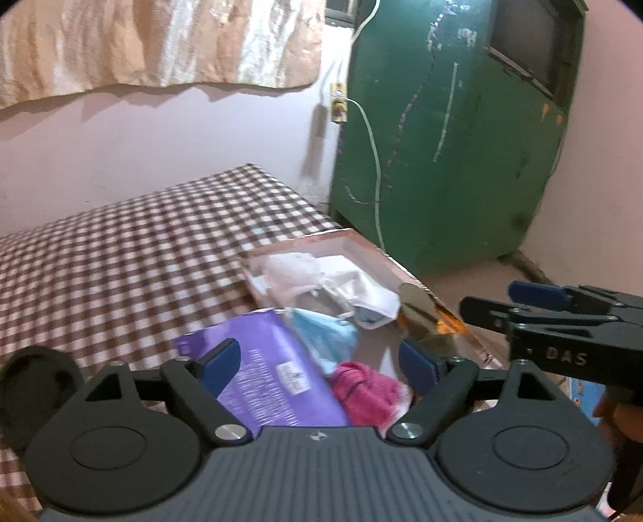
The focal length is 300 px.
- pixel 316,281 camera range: 0.31 metres
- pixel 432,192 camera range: 0.75 metres
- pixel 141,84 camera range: 0.61 metres
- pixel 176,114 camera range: 0.76 metres
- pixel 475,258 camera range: 1.00 metres
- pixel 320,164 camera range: 1.10 metres
